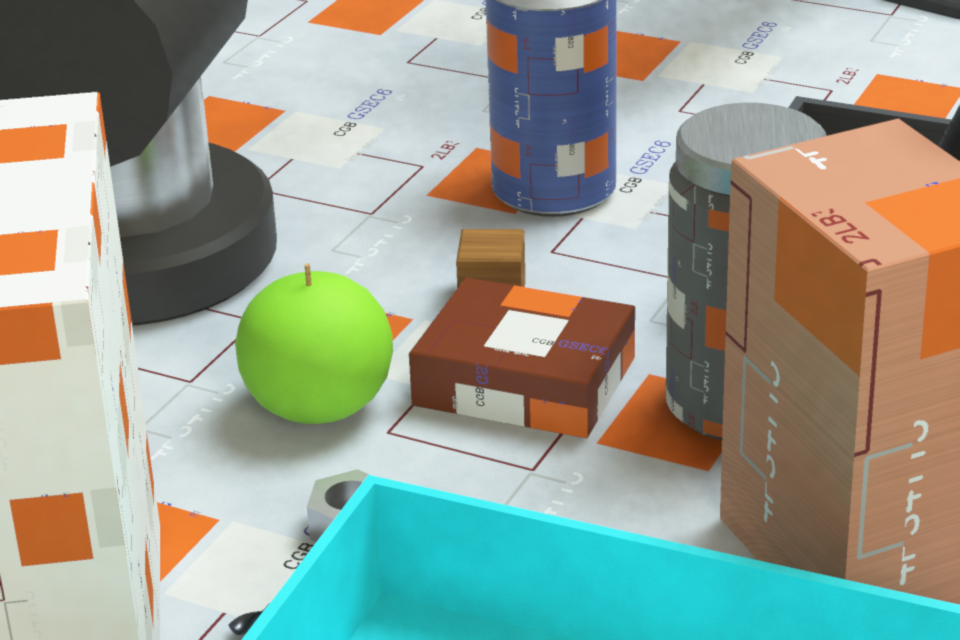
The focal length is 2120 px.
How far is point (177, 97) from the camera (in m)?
0.974
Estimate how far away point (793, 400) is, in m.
0.792
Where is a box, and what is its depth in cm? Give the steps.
Pixel: (523, 357)
Edge pixels: (421, 336), (624, 374)
Apparent size = √((624 − 421)² + (374 − 336)²) = 207 px
Real size ≈ 9.4 cm
Depth = focal length × real size / apparent size = 2120 × 9.4 / 207 = 96.3 cm
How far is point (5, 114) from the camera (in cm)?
76.7
